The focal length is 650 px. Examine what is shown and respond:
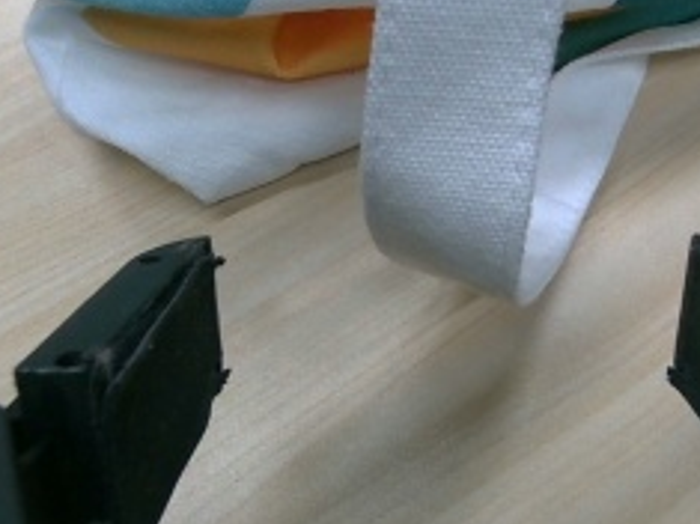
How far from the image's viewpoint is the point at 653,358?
13.6 centimetres

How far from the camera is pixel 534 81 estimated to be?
8.2cm

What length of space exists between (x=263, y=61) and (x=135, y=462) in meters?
0.113

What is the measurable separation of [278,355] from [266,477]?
0.026 metres

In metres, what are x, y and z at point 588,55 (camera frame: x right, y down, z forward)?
(0.064, -0.056, 0.166)

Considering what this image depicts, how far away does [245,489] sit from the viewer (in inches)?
5.27

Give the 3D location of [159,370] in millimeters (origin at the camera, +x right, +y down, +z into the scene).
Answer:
(-22, 12, 78)

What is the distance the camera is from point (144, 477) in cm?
7.5

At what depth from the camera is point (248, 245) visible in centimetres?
16.0

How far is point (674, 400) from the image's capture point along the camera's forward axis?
13.2cm

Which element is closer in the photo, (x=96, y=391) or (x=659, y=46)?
(x=96, y=391)

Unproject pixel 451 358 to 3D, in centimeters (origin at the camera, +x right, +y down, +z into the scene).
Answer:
(2.2, 2.1, 14.1)

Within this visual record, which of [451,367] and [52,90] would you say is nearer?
[451,367]

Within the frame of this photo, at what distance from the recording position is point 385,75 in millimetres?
83

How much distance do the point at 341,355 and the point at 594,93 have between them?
0.304 ft

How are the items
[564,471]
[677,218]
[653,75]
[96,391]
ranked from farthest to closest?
[653,75], [677,218], [564,471], [96,391]

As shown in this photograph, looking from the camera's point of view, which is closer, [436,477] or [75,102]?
[436,477]

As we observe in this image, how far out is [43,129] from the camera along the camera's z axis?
18.4 cm

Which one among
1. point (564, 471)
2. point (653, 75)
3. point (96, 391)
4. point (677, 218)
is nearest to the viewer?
point (96, 391)

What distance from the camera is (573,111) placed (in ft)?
0.517

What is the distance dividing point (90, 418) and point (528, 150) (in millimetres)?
61

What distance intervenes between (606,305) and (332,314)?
62 mm

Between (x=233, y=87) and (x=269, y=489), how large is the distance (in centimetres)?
9.7
